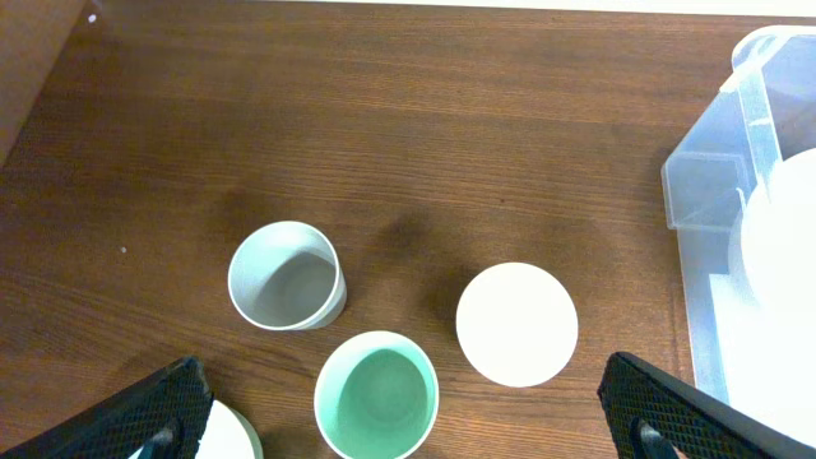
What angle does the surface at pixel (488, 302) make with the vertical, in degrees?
89
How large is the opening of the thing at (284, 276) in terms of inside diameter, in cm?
7.3
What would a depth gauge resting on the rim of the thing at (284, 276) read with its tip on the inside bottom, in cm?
8.4
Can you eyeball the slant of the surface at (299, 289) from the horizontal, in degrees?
8
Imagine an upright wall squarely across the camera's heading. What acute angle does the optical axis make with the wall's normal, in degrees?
69
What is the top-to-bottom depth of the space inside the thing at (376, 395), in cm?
8.0
